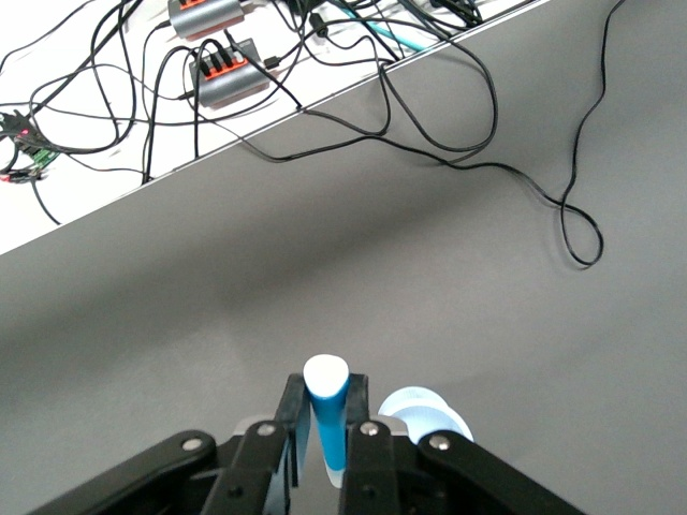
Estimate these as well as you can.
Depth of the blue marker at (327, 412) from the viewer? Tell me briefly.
From the lens, the blue marker at (327, 412) is about 5.8 inches away.
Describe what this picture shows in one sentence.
A black gripper holds a blue cylinder with a white end over a plain grey surface, with tangled black cables and small electronic devices on a white surface at the top left.
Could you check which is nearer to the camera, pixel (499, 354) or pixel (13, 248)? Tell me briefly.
Comparing how far pixel (499, 354) and pixel (13, 248) are from the camera, the nearer is pixel (499, 354).
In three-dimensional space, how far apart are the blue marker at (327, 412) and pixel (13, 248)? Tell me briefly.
The real-world distance between the blue marker at (327, 412) and pixel (13, 248) is approximately 21.9 inches.
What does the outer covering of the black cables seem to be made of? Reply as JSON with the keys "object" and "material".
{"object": "black cables", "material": "plastic or rubber"}
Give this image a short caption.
Gripper holding a blue cylinder near tangled cables
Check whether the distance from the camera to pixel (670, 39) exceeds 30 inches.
no
